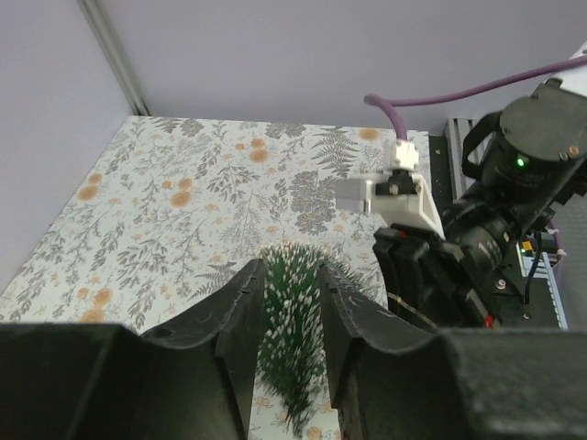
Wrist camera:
| measured depth of the point at (x=411, y=258) | 248 mm |
| more distant: the point at (x=491, y=242) or the point at (x=83, y=129) | the point at (x=83, y=129) |
| the point at (x=318, y=110) depth estimate | 807 mm |
| camera-to-point at (x=299, y=155) distance | 740 mm |
| far object the point at (x=310, y=60) vs the point at (x=204, y=310) | the point at (x=310, y=60) |
| the point at (x=411, y=258)–the point at (x=299, y=155) distance | 523 mm |
